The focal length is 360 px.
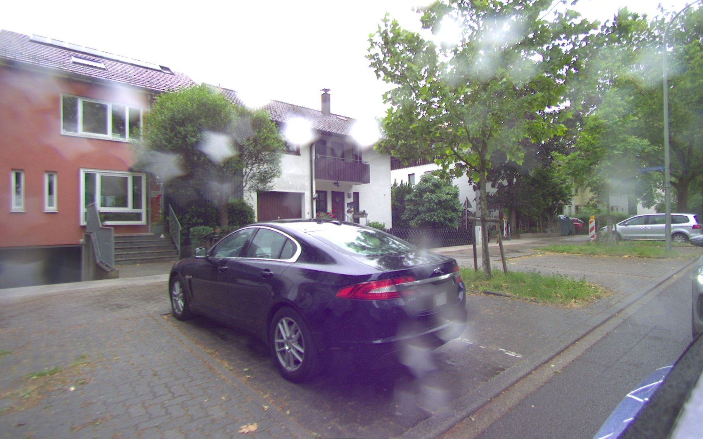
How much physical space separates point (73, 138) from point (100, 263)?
254 inches

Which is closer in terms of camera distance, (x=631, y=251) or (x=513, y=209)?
(x=631, y=251)

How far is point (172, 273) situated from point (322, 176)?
12.7 meters

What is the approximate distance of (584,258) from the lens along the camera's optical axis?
12.9 metres

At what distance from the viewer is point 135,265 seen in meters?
11.3

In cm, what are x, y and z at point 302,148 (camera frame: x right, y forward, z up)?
(-210, 1732, 308)

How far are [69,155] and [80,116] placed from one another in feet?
5.04

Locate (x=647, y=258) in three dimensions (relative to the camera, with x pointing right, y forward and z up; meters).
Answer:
(10.44, 12.62, -1.43)

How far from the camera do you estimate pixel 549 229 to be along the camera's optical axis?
88.6 feet

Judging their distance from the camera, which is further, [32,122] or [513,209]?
[513,209]

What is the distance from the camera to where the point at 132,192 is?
17833 millimetres

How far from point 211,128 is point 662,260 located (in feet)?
49.3

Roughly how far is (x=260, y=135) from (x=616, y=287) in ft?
33.6

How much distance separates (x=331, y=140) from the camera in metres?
20.2

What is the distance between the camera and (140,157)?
428 inches

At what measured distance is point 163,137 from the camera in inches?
408

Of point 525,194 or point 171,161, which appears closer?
point 171,161

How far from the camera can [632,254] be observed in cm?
1354

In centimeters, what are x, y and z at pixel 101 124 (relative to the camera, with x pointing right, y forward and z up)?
(-1188, 1760, 422)

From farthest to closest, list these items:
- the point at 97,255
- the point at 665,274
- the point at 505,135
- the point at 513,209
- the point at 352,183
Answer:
the point at 513,209 > the point at 352,183 > the point at 97,255 > the point at 665,274 > the point at 505,135

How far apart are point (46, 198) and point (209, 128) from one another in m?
7.42

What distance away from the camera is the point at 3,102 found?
12466 millimetres

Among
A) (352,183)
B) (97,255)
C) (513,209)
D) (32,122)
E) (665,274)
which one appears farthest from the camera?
(513,209)
